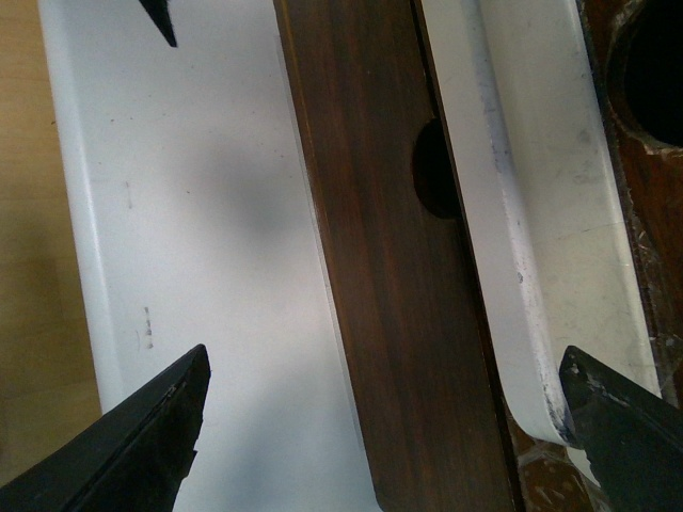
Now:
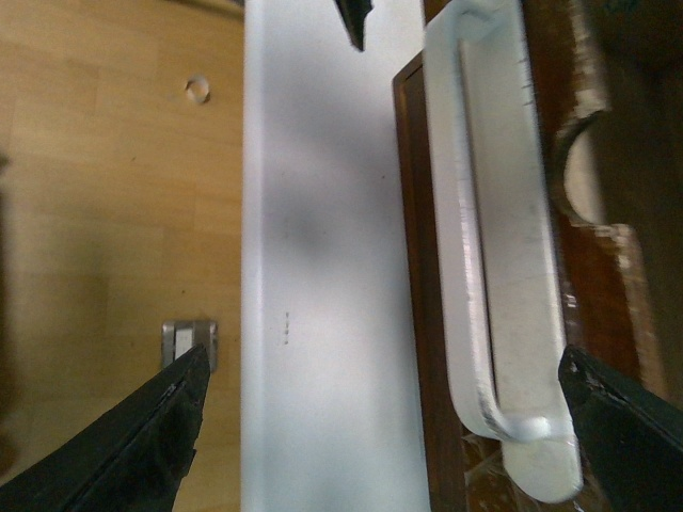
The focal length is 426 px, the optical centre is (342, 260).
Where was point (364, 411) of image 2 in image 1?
[275, 407]
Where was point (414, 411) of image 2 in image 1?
[343, 392]
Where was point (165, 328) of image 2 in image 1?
hidden
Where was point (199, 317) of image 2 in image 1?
hidden
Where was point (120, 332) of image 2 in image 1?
[79, 314]
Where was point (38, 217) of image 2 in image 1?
out of view
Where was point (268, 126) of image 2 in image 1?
[80, 54]
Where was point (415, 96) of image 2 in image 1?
out of view
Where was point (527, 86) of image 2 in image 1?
out of view
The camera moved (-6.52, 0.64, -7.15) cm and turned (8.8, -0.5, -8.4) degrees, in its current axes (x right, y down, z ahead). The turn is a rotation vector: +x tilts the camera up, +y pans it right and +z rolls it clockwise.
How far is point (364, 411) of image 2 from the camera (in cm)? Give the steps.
Same point in image 1: (275, 407)
Lens distortion: small
Without the rotation = (275, 407) rotated by (-8.8, 0.5, 8.4) degrees = (247, 472)
Disparity in x = 247 - 364 = -117 px
Pixels from centre = 247 - 342 = -95 px
Depth = (focal length * move right - pixels from centre * move ahead) / disparity = (426 * (-6.52) - (-95) * (-7.15)) / (-117) = (-2777.52 - 679.25) / (-117) = -3456.77 / (-117) = 29.5 cm
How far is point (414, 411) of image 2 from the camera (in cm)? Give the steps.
Same point in image 1: (343, 392)
Lens distortion: small
Without the rotation = (343, 392) rotated by (-8.8, 0.5, 8.4) degrees = (321, 467)
Disparity in x = 321 - 414 = -93 px
Pixels from centre = 321 - 342 = -21 px
Depth = (focal length * move right - pixels from centre * move ahead) / disparity = (426 * (-6.52) - (-21) * (-7.15)) / (-93) = (-2777.52 - 150.15) / (-93) = -2927.67 / (-93) = 31.5 cm
